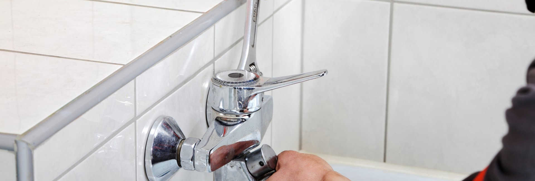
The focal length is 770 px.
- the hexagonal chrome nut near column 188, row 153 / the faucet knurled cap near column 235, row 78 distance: 93 mm
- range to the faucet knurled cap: 790 mm
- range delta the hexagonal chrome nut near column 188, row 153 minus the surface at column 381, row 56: -402 mm
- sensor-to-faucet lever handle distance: 760 mm
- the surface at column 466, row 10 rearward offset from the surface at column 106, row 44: 350 mm
